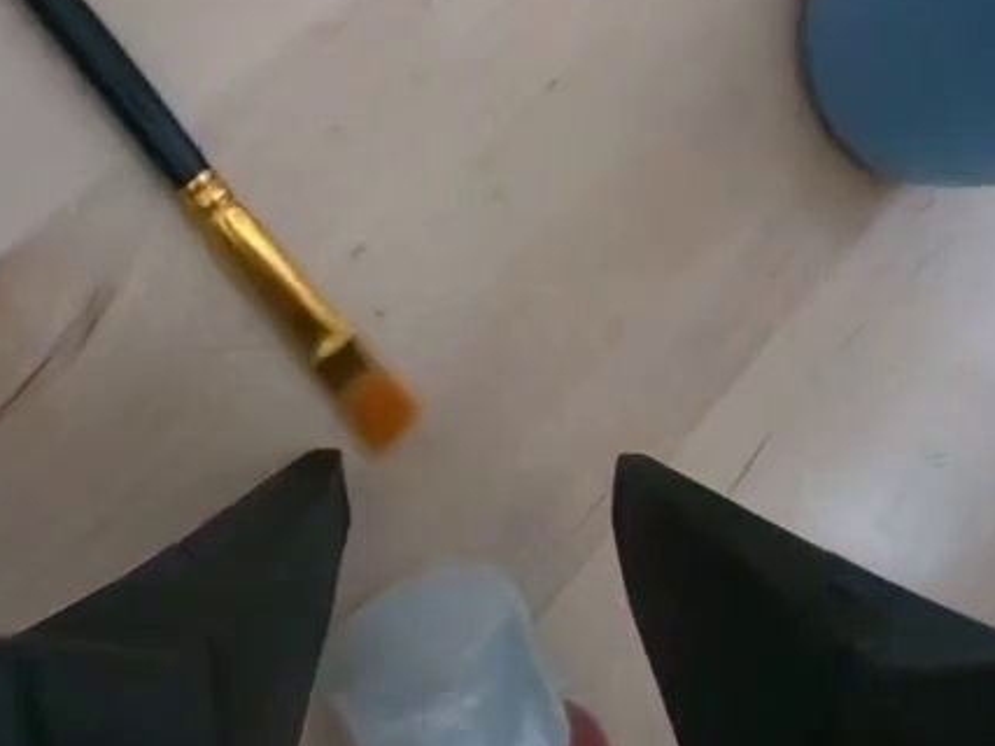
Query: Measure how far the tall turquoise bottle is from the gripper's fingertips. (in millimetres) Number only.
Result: 96
